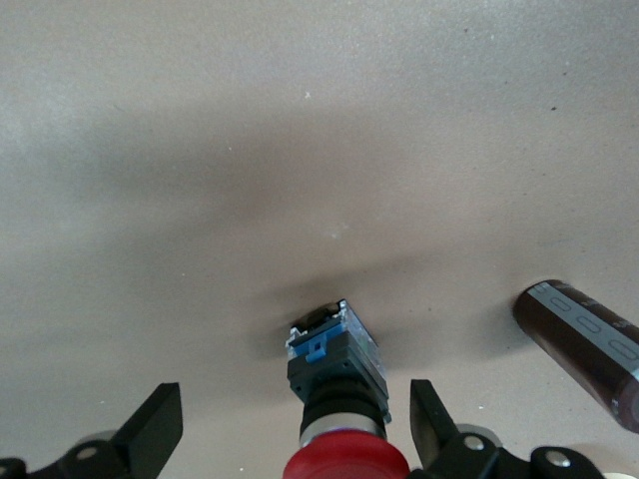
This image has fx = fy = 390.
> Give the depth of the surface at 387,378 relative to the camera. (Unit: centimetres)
Approx. 19.2 cm
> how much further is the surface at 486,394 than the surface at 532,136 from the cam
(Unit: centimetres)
Approx. 4.9 cm
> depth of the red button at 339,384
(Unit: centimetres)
Approx. 13.7 cm
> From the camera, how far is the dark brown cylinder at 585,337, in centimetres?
Approx. 13.9 cm
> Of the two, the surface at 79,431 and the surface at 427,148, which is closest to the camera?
The surface at 427,148
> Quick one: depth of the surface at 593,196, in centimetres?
Approx. 15.9 cm
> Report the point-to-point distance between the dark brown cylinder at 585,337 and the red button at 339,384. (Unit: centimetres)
Approx. 9.0 cm
